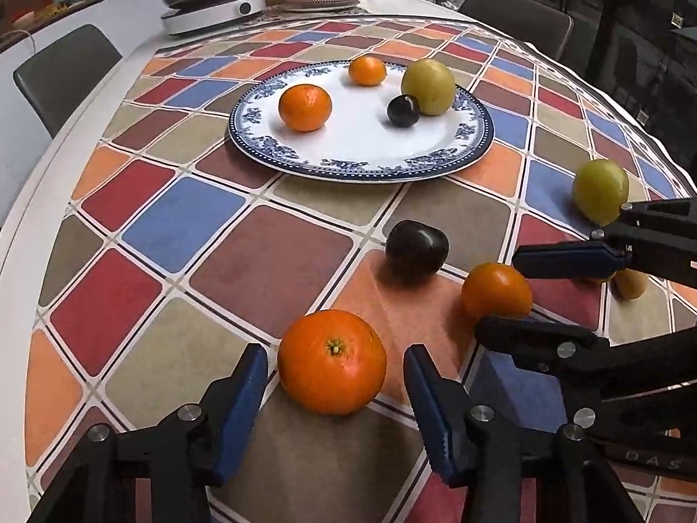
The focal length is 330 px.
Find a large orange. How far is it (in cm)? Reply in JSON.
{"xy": [331, 357], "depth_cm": 10.6}
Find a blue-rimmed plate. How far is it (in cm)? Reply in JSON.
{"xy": [358, 147], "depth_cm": 21.8}
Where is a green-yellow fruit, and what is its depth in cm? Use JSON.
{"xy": [428, 80], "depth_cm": 22.0}
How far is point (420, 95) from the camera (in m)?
0.228
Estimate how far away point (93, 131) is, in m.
0.286
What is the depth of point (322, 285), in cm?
16.0
